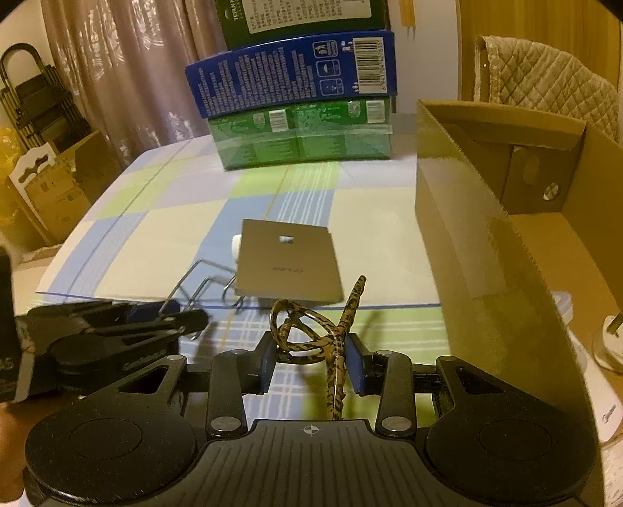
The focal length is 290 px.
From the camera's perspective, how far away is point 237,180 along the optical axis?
0.414 metres

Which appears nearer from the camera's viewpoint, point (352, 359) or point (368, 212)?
point (352, 359)

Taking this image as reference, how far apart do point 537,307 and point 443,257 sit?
0.426 ft

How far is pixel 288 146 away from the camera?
39.3 cm

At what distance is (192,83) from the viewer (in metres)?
0.325

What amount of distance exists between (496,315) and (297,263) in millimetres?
174

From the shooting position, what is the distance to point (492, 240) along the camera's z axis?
11.0 cm

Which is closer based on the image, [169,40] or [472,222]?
[472,222]

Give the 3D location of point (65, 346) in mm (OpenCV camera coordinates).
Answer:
(-145, 45, 122)

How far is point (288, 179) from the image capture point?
15.41 inches

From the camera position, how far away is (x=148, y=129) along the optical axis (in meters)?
1.353

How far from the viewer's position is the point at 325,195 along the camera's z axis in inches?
13.76

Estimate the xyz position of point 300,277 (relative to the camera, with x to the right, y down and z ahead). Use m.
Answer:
(-0.009, 0.007, 0.244)

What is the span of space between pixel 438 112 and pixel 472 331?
0.594 ft

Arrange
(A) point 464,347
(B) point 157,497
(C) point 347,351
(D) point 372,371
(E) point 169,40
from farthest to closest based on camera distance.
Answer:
(E) point 169,40 → (A) point 464,347 → (C) point 347,351 → (D) point 372,371 → (B) point 157,497

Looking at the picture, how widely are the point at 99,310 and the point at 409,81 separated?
43.52 inches

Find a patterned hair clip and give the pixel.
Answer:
(311, 334)

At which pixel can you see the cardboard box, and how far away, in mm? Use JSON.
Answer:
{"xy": [486, 249], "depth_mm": 118}

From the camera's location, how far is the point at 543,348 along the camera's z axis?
70 millimetres
